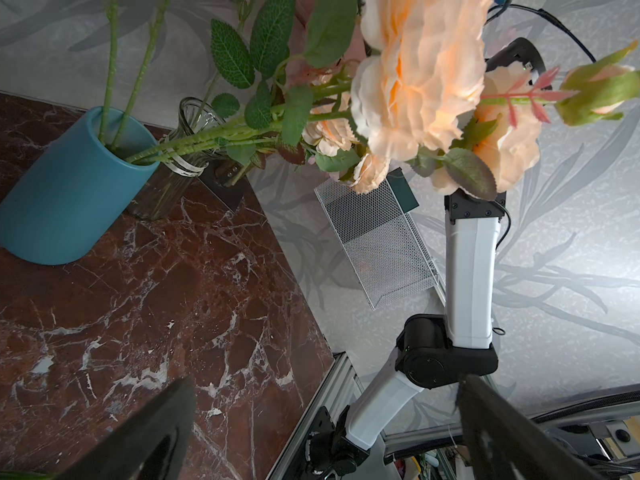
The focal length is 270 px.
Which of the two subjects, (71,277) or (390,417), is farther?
(390,417)

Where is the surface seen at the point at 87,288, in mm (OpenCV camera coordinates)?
(-332, 64, 392)

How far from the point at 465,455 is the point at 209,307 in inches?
58.06

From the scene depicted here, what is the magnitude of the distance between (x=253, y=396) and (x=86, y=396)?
0.275 m

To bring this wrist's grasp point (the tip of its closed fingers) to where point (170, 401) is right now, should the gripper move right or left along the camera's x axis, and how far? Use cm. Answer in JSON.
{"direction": "left", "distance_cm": 4.8}

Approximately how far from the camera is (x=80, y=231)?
0.330 metres

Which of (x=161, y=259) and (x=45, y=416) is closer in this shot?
(x=45, y=416)

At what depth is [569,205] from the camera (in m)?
0.609

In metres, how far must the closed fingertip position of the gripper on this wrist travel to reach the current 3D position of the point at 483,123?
0.152

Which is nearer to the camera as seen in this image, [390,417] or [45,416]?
[45,416]

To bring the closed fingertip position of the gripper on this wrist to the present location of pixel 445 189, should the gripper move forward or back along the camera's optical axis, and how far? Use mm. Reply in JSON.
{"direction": "forward", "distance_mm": 100}

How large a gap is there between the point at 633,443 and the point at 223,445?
87.1 centimetres

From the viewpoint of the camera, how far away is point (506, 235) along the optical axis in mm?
665

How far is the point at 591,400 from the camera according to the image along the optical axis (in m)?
0.636

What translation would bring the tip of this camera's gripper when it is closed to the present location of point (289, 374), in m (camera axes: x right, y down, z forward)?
(-0.074, 0.251, 0.550)

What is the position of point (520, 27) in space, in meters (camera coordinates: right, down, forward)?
(0.451, -0.448, 0.589)

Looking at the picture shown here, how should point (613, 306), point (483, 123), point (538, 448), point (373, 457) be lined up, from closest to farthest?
1. point (538, 448)
2. point (483, 123)
3. point (613, 306)
4. point (373, 457)

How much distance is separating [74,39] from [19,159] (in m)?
0.190

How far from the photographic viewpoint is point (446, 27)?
0.091 m

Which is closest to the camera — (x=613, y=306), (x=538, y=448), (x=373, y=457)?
(x=538, y=448)

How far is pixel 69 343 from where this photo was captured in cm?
35.1

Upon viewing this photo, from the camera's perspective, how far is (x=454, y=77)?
10.1 centimetres

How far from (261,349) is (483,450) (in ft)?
1.907

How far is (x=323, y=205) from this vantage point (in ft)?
2.324

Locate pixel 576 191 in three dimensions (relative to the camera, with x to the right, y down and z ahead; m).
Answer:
(0.588, -0.105, 0.599)

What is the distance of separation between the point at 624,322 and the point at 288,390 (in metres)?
0.789

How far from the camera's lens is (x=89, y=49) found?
43.9cm
